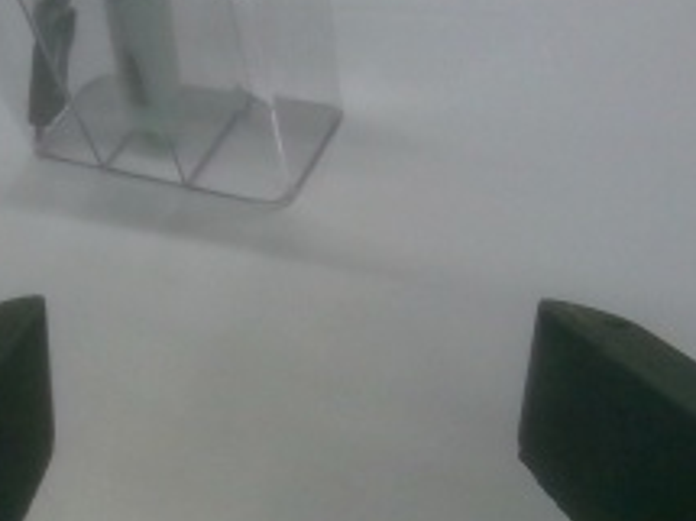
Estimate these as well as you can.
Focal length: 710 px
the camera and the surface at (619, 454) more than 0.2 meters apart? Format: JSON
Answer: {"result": false}
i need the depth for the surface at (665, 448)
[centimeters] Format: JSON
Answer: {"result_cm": 7.8}
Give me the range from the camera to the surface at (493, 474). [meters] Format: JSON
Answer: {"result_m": 0.192}
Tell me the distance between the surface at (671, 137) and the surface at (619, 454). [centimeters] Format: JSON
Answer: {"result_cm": 20.7}
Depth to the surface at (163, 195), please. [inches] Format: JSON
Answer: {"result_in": 10.7}
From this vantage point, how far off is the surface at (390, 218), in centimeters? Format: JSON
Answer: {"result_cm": 25.3}
